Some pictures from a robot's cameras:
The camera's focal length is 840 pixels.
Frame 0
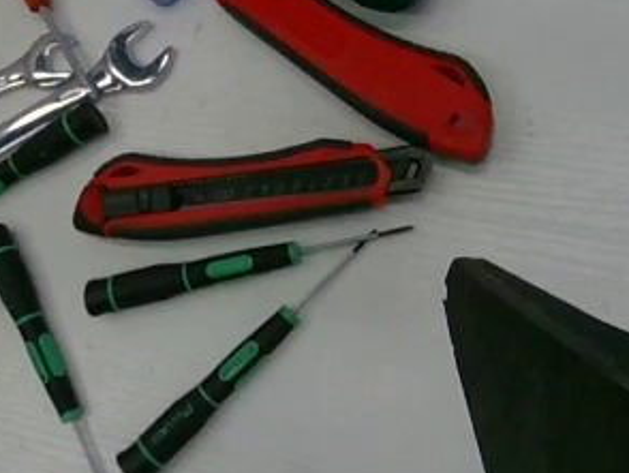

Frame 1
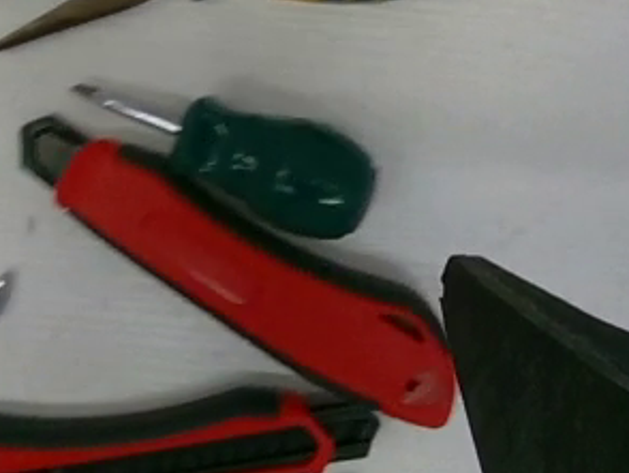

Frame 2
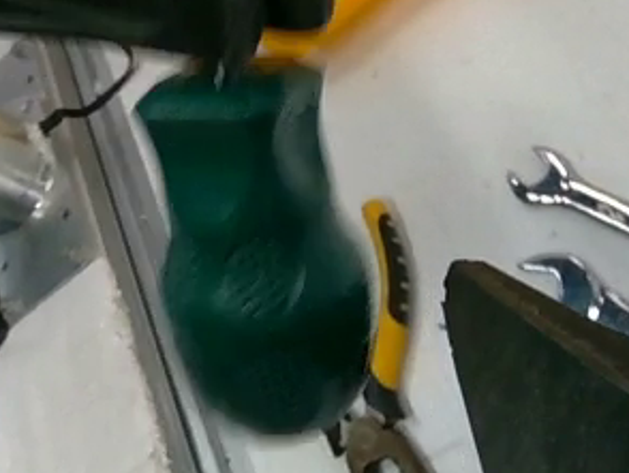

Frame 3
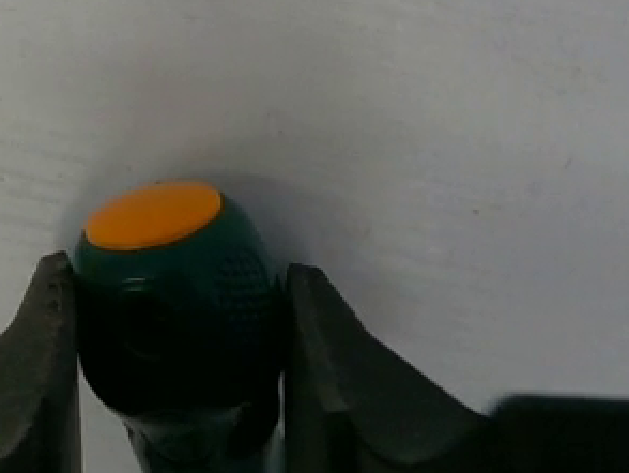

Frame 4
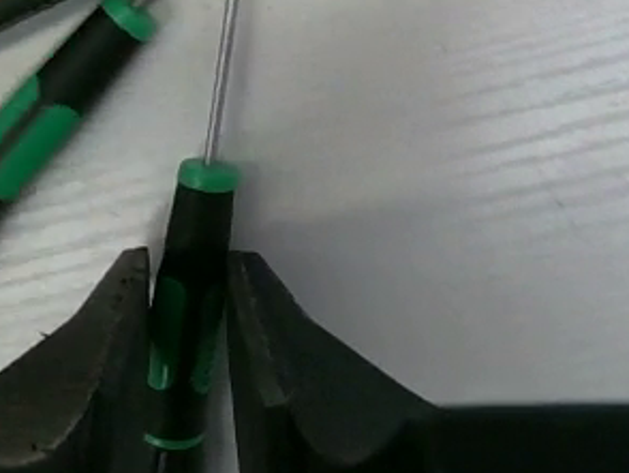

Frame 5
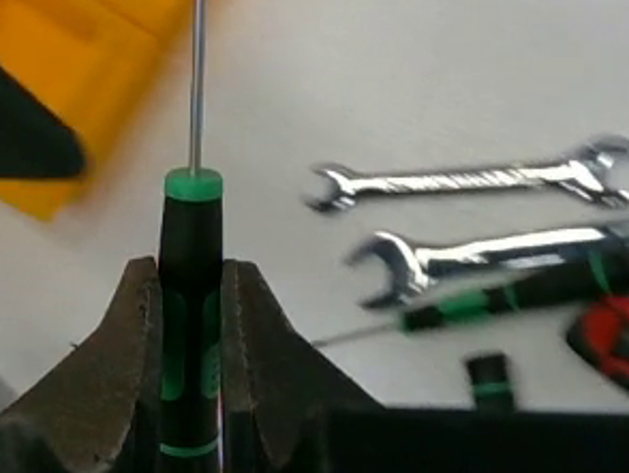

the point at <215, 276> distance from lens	0.137 m.
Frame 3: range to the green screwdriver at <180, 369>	0.125 m.
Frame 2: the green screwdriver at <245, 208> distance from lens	0.128 m.
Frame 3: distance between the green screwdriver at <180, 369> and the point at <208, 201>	0.026 m.
